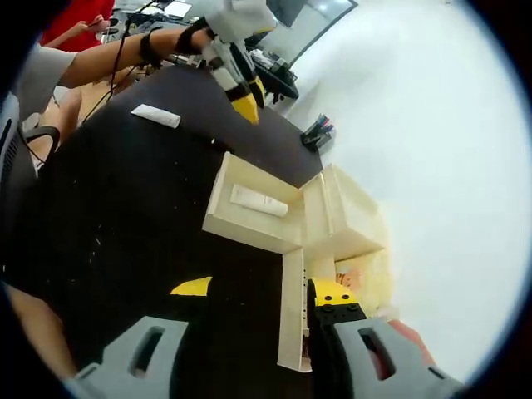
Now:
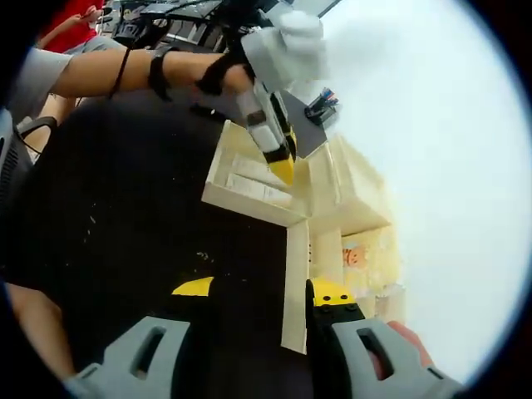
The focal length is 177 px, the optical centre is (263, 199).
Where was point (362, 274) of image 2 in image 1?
[356, 297]
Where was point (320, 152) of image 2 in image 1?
[315, 182]
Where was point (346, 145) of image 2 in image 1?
[339, 175]
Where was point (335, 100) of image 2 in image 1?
[330, 127]
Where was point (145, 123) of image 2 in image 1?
[148, 149]
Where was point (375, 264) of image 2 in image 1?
[368, 287]
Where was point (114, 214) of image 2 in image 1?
[118, 237]
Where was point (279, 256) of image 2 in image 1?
[275, 281]
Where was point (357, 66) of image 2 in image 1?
[352, 91]
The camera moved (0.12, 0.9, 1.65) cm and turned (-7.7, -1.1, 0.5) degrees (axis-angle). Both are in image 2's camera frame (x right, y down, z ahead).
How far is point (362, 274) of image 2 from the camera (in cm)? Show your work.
In image 1: (356, 297)
Lens distortion: too large to triangulate
Depth ≈ 25.4 cm
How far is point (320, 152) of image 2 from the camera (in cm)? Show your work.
In image 1: (315, 182)
Lens distortion: small
With the camera's turn undone = (315, 182) rotated by (7.7, 1.1, -0.5) degrees = (320, 157)
Disparity in y = 157 - 152 = 5 px, too small to triangulate
Depth ≈ 30.5 cm
